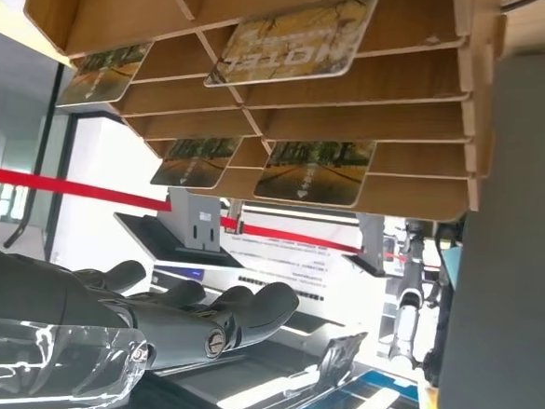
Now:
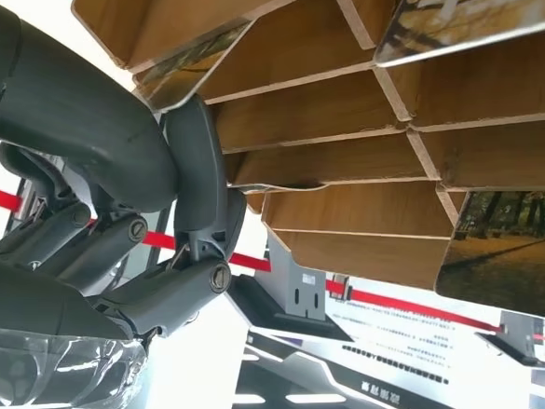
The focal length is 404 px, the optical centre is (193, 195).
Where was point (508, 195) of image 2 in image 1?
[292, 143]
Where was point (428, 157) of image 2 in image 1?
[254, 123]
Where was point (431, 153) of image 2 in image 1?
[257, 120]
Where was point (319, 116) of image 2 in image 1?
[196, 95]
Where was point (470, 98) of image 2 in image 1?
[270, 92]
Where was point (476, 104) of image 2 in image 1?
[272, 96]
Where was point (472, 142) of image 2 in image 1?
[279, 113]
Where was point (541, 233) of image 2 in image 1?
[301, 162]
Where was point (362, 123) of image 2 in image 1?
[219, 102]
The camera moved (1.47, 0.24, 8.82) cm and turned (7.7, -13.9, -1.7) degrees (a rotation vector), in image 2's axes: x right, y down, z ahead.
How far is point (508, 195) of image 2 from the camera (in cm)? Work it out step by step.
In image 1: (292, 143)
Lens distortion: small
With the camera's turn undone = (292, 143) rotated by (-7.7, 13.9, 1.7) degrees = (404, 200)
Disparity in x = 404 − 508 = -104 px
Pixels from centre = 404 − 193 = 211 px
Depth = (focal length × move right − pixels from centre × move ahead) ÷ disparity = (404 × 1.47 − 211 × 8.82) ÷ (-104) = (593.88 − 1861.02) ÷ (-104) = -1267.14 ÷ (-104) = 12.2 cm
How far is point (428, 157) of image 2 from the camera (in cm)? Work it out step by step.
In image 1: (254, 123)
Lens distortion: small
With the camera's turn undone = (254, 123) rotated by (-7.7, 13.9, 1.7) degrees = (360, 179)
Disparity in x = 360 − 428 = -68 px
Pixels from centre = 360 − 193 = 167 px
Depth = (focal length × move right − pixels from centre × move ahead) ÷ disparity = (404 × 1.47 − 167 × 8.82) ÷ (-68) = (593.88 − 1472.94) ÷ (-68) = -879.06 ÷ (-68) = 12.9 cm
